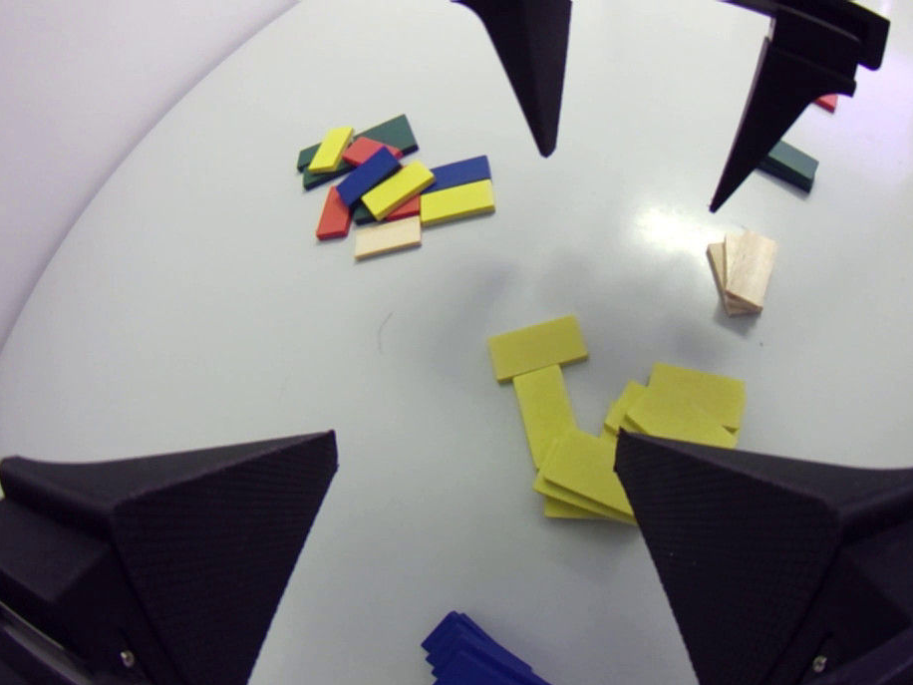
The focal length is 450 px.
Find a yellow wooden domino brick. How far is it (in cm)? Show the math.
Position in the image: (463, 200)
Edge pixels: (421, 210), (493, 195)
Size in pixels = sqrt((493 - 421)**2 + (210 - 195)**2) = 74 px
Physical size ~ 4.2 cm
Distance = focal length * physical size / size in pixels = 450 * 4.2 / 74 = 25.5 cm
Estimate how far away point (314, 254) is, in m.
0.266
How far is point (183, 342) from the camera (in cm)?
26.5
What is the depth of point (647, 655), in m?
0.135
